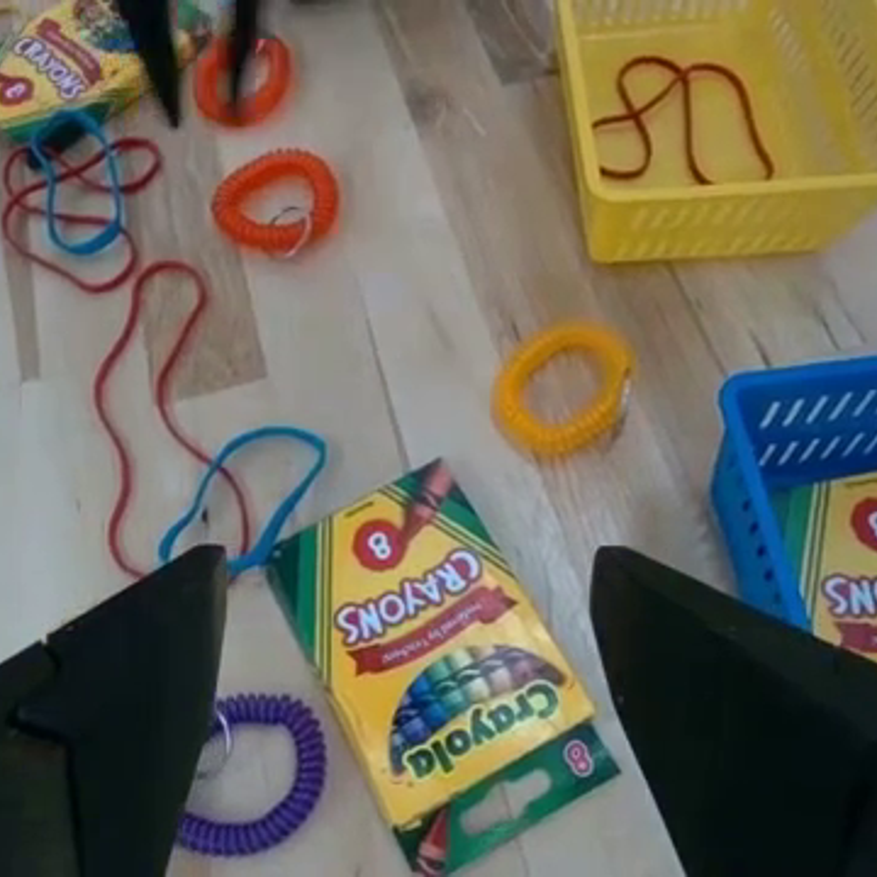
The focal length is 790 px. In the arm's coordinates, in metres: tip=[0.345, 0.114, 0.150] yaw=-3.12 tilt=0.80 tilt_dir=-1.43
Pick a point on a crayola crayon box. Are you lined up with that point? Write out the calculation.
Crayola crayon box: pixel (444, 658)
Going straight down, the gripper lands at: (423, 705)
Gap right in the image ≈ 0.007 m
Gap up in the image ≈ 0.015 m
Image right, in the arm's axes = (cos(yaw), sin(yaw)) = (cos(-3.12), sin(-3.12)) = (-1.000, -0.022)
Image up, in the arm's axes = (-sin(yaw), cos(yaw)) = (0.022, -1.000)
Move = gap right × image right + gap up × image up = 0.007 × (-1.000, -0.022) + 0.015 × (0.022, -1.000) = (-0.007, -0.015) m
New position = tip + move = (0.345, 0.114) + (-0.007, -0.015) = (0.338, 0.099) m
Length of the move = √((-0.007)² + (-0.015)²) = 0.017 m
Lined up (within 0.02 m)? 0.017 < 0.02, so yes
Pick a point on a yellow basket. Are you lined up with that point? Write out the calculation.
Yellow basket: pixel (624, 123)
Going straight down, the gripper lands at: (423, 705)
Gap right in the image ≈ 0.097 m
Gap up in the image ≈ 0.239 m
Image right, in the arm's axes = (cos(yaw), sin(yaw)) = (cos(-3.12), sin(-3.12)) = (-1.000, -0.022)
Image up, in the arm's axes = (-sin(yaw), cos(yaw)) = (0.022, -1.000)
Move = gap right × image right + gap up × image up = 0.097 × (-1.000, -0.022) + 0.239 × (0.022, -1.000) = (-0.092, -0.241) m
New position = tip + move = (0.345, 0.114) + (-0.092, -0.241) = (0.253, -0.127) m
Length of the move = √((-0.092)² + (-0.241)²) = 0.258 m
Lined up (within 0.02 m)? 0.258 ≥ 0.02, so no
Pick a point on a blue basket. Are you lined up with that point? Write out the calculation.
Blue basket: pixel (844, 451)
Going straight down, the gripper lands at: (423, 705)
Gap right in the image ≈ 0.141 m
Gap up in the image ≈ 0.077 m
Image right, in the arm's axes = (cos(yaw), sin(yaw)) = (cos(-3.12), sin(-3.12)) = (-1.000, -0.022)
Image up, in the arm's axes = (-sin(yaw), cos(yaw)) = (0.022, -1.000)
Move = gap right × image right + gap up × image up = 0.141 × (-1.000, -0.022) + 0.077 × (0.022, -1.000) = (-0.139, -0.080) m
New position = tip + move = (0.345, 0.114) + (-0.139, -0.080) = (0.206, 0.034) m
Length of the move = √((-0.139)² + (-0.080)²) = 0.160 m
Lined up (within 0.02 m)? 0.160 ≥ 0.02, so no
